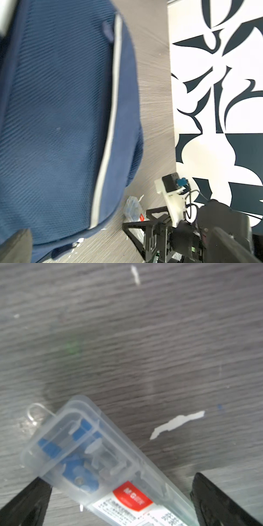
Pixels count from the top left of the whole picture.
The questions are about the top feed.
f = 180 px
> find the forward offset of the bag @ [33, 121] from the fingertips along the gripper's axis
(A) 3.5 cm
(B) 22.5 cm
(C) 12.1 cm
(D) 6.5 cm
D
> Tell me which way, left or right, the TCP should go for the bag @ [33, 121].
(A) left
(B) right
A
